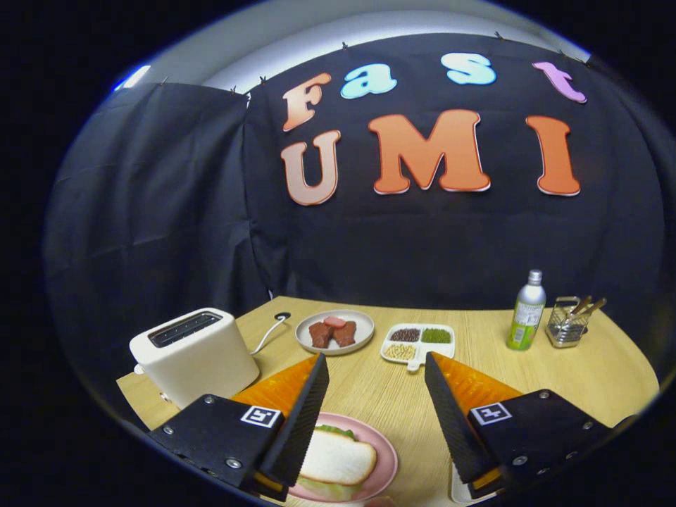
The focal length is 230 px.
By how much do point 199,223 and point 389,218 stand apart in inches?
34.50

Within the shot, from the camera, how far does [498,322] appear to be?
1.531 feet

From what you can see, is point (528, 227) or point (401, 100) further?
point (401, 100)

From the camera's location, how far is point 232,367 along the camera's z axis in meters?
0.330

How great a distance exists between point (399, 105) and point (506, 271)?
72.6cm

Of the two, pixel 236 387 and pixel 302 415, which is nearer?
pixel 302 415

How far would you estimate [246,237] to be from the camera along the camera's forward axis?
3.684 feet

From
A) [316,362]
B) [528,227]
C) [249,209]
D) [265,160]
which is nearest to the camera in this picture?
[316,362]

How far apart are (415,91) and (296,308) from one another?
0.968m

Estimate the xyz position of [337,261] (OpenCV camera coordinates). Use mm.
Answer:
(-2, 36, 901)

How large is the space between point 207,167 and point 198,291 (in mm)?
701

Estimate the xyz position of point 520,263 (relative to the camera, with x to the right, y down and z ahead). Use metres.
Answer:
(0.531, 0.029, 0.524)

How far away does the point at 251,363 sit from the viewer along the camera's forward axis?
377 mm

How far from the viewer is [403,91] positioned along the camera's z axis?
1.980 ft

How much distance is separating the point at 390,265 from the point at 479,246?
1.011 feet

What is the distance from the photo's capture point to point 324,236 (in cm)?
91.3

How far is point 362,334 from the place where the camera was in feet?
1.730

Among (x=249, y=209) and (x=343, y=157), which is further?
(x=249, y=209)

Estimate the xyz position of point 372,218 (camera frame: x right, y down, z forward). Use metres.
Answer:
(0.114, -0.137, 0.775)

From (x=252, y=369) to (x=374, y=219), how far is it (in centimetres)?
62.6

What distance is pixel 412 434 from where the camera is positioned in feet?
0.709

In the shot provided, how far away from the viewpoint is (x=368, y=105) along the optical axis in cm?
68.8

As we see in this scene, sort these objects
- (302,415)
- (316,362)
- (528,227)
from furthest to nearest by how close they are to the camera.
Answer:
1. (528,227)
2. (316,362)
3. (302,415)
